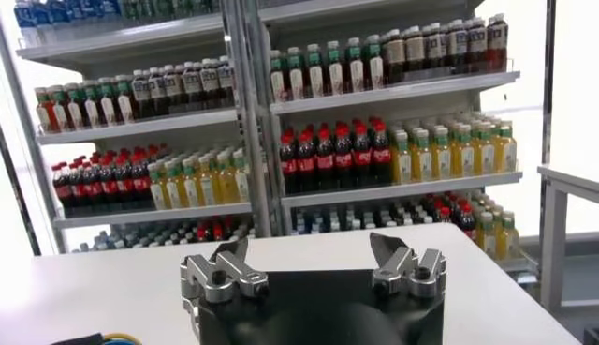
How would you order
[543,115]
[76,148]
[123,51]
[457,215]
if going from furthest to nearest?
1. [76,148]
2. [123,51]
3. [457,215]
4. [543,115]

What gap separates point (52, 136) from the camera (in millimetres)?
1255

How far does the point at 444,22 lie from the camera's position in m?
1.360

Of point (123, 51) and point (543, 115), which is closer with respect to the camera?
point (543, 115)

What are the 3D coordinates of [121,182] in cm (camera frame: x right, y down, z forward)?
(-74.4, 2.5, 126.4)

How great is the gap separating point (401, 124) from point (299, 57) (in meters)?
0.548

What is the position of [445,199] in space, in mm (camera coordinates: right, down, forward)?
(585, 94, 1274)

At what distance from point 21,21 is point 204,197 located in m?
1.019

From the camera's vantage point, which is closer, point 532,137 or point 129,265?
point 129,265

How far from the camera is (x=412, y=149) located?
3.757 feet

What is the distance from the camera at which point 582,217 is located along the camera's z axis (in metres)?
1.583

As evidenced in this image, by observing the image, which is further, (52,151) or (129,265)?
(52,151)

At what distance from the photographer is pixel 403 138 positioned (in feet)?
3.721

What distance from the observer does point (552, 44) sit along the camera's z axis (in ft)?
3.091

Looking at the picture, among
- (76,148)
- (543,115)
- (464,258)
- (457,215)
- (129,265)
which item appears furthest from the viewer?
(76,148)

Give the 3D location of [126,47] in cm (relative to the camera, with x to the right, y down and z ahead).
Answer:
(-71.8, -52.4, 125.5)

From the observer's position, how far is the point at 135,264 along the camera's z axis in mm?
640

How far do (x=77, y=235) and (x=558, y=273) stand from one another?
2.580 meters

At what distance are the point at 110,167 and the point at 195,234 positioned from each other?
0.443 metres

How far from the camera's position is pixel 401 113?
4.664ft

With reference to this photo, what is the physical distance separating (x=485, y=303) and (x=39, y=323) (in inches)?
25.83

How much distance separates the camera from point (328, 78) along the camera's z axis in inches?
46.17

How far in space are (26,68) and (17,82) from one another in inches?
4.14
